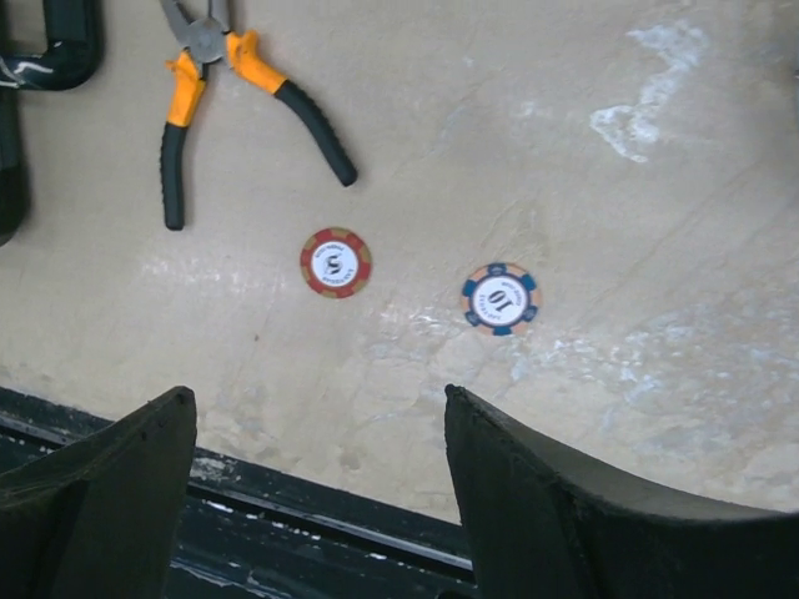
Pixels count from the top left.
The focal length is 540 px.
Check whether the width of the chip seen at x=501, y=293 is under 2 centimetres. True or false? false
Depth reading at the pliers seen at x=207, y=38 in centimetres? 27.1 centimetres
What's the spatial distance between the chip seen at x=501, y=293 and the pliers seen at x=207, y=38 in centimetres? 20.0 centimetres
